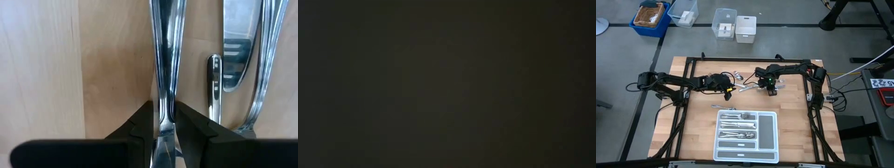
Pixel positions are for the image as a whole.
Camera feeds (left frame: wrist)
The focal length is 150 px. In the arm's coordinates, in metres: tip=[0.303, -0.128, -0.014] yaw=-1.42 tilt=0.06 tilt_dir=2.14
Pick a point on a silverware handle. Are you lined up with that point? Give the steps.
Silverware handle: pixel (164, 70)
Going straight down, the gripper lands at: (162, 110)
Gap right in the image ~ -0.001 m
Gap up in the image ~ 0.033 m
Image right, in the arm's axes = (cos(yaw), sin(yaw)) = (cos(-1.42), sin(-1.42)) = (0.150, -0.989)
Image up, in the arm's axes = (-sin(yaw), cos(yaw)) = (0.989, 0.150)
Move = gap right * image right + gap up * image up = -0.001 * (0.150, -0.989) + 0.033 * (0.989, 0.150) = (0.032, 0.006) m
Goal = tip + move = (0.303, -0.128) + (0.032, 0.006) = (0.335, -0.122) m
Length of the move = sqrt(0.032**2 + 0.006**2) = 0.033 m
Lined up (within 0.02 m)? 0.033 >= 0.02, so no
